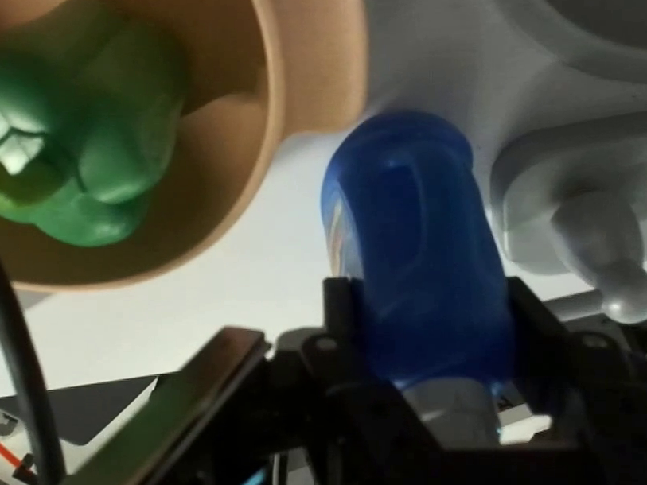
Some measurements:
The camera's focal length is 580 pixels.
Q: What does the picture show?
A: It shows a close view of a gripper at a blue bottle, beside a green pepper in a tan container and some grey plastic parts.
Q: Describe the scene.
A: A black gripper is around a blue plastic bottle above a white surface. To the left, a shiny green pepper, which looks like a toy, sits in a tan bowl or pan. Grey moulded plastic with a small tap-like part is on the right, and a dark cable runs along the left edge.
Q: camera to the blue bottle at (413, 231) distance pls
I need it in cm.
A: 15.4 cm
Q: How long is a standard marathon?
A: About 42.2 kilometres
